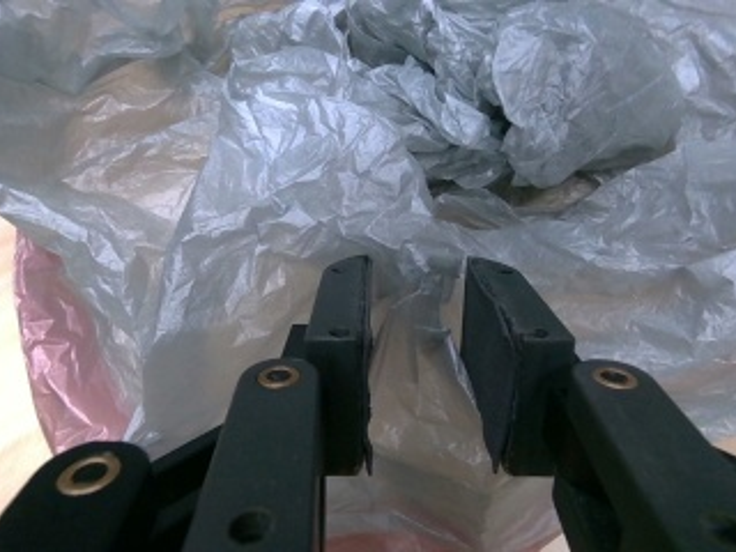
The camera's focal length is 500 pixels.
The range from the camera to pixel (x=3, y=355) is 14.7 cm.
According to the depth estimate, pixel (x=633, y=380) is 6.7 cm from the camera.
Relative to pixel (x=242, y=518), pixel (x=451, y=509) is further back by 4.8 cm.
